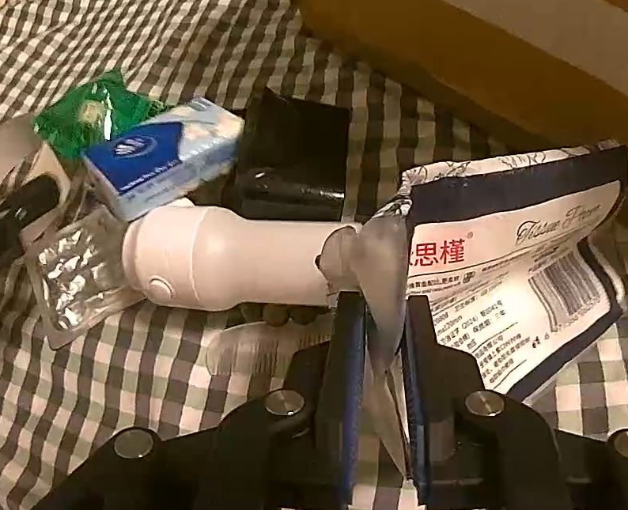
Need depth of point (152, 238) from the camera. Roughly is fine.
Estimated at 189 mm.

Need depth of the white bottle near (232, 253) from the camera. Roughly is fine.
Estimated at 184 mm.

Need depth of point (194, 23) from the camera. Roughly is fine.
Estimated at 347 mm.

Need depth of point (47, 316) from the camera. Roughly is fine.
Estimated at 239 mm.

